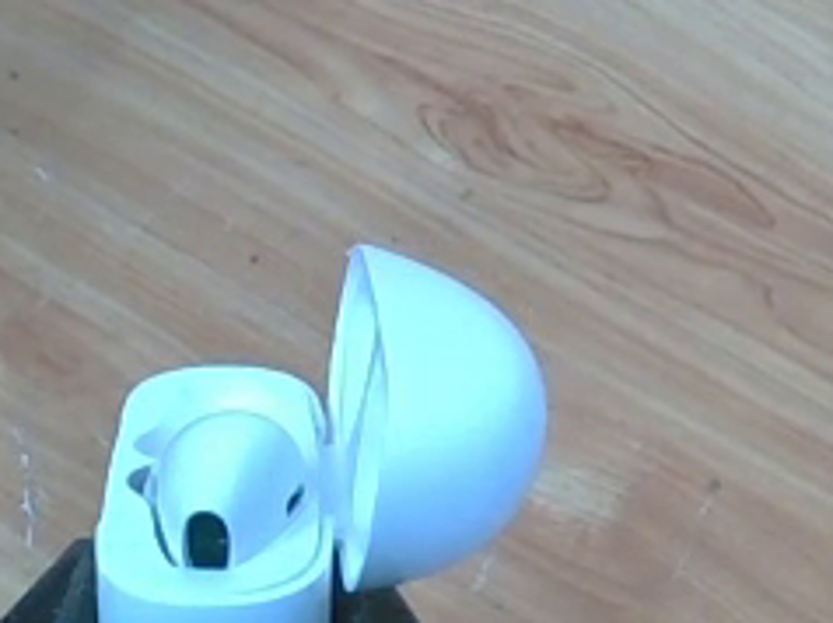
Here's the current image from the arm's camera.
depth reading for the domed lid near (439, 379) = 0.112 m
camera depth of the charging case = 0.109 m
the domed lid near (439, 379) width (real) = 0.019 m
